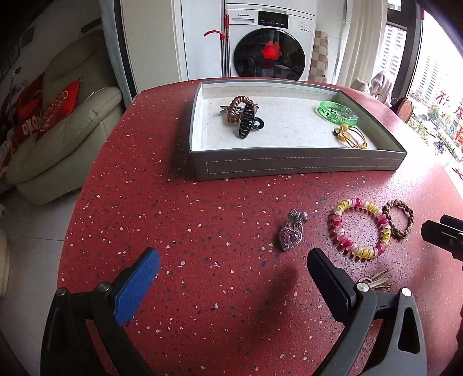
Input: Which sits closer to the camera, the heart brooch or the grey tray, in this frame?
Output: the heart brooch
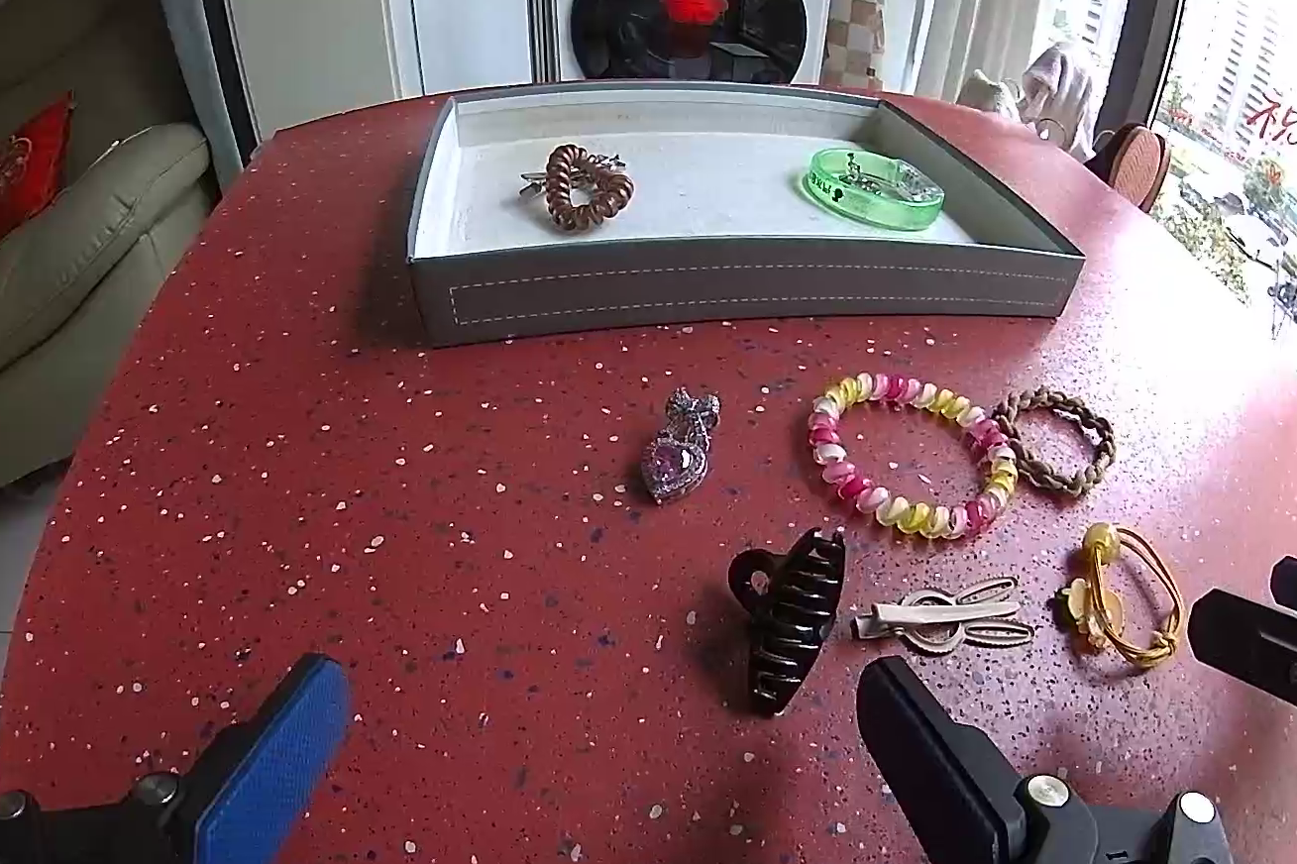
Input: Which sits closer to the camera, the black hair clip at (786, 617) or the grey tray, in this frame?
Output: the black hair clip
